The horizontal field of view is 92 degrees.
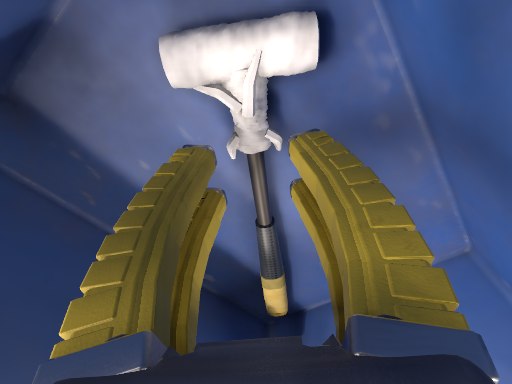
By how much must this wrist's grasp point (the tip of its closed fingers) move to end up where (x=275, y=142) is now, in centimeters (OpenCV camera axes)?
(1.3, -2.3, 1.6)

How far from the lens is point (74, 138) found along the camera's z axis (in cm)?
17.8

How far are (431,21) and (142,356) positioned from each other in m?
0.15

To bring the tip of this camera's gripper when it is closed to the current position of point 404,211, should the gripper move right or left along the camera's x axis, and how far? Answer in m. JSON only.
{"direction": "right", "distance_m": 0.048}

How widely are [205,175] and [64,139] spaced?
0.13 m

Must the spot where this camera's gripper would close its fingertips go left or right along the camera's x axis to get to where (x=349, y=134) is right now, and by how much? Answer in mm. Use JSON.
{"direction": "right", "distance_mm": 69}

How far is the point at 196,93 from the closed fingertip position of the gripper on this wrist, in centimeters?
6.7

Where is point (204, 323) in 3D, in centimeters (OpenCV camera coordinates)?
(-5.7, 14.5, 27.3)

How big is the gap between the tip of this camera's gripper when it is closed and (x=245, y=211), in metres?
0.08

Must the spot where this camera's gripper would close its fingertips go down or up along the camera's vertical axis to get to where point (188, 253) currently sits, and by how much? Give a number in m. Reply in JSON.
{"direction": "down", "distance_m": 0.039}

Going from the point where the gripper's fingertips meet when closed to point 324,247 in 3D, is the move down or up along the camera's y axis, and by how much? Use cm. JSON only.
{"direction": "down", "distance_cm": 3.4}

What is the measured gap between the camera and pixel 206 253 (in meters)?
0.13

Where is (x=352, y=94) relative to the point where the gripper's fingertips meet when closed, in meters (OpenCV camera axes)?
(0.064, -0.054, 0.016)

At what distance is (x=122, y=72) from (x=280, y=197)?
144 millimetres

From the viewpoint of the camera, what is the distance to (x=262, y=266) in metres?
0.24

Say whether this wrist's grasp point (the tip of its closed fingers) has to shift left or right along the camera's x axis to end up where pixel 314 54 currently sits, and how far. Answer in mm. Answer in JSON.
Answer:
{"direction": "right", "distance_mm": 30}

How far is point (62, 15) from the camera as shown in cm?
13.4

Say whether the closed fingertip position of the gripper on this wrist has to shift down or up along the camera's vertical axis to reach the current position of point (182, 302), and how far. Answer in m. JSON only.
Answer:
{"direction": "down", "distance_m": 0.054}

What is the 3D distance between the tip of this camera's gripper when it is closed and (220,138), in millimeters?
51

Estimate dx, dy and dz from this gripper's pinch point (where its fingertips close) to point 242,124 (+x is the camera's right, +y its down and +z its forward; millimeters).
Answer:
(-8, -31, 4)
